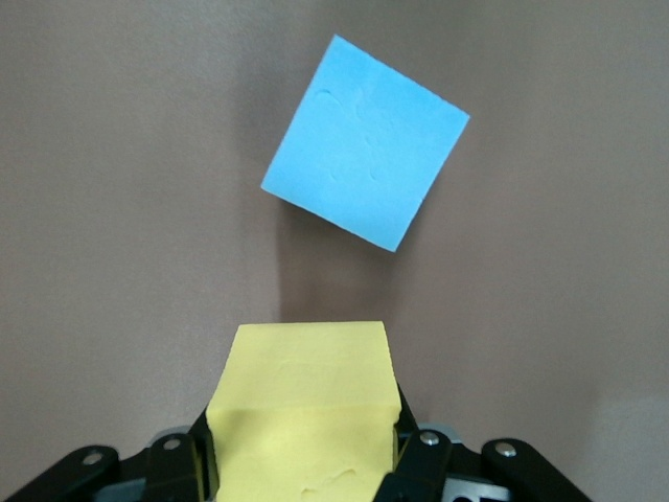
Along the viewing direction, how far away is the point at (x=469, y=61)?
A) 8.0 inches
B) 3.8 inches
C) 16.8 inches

A)

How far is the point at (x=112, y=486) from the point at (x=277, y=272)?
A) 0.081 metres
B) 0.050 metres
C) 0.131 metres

C)

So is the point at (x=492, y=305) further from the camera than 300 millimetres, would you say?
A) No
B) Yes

A)

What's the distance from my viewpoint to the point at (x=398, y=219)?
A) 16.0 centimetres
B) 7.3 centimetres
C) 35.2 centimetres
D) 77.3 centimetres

A)

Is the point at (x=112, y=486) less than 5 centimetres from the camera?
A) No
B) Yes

A)

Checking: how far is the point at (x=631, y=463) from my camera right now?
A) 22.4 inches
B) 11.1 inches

B)

